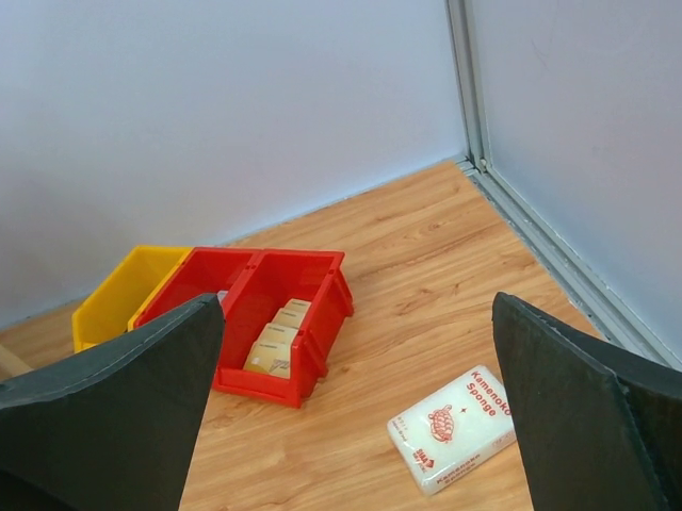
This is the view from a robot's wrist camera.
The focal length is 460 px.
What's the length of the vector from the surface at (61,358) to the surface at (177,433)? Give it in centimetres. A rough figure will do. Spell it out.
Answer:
Seventy centimetres
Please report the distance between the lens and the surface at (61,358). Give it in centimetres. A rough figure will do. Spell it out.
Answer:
Seventy centimetres
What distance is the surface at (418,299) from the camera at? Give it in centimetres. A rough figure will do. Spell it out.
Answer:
Fifty-six centimetres
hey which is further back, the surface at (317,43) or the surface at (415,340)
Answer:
The surface at (317,43)
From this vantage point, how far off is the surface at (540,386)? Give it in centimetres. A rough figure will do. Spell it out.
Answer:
Eleven centimetres
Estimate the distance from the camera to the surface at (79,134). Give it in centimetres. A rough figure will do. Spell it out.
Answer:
Sixty-six centimetres
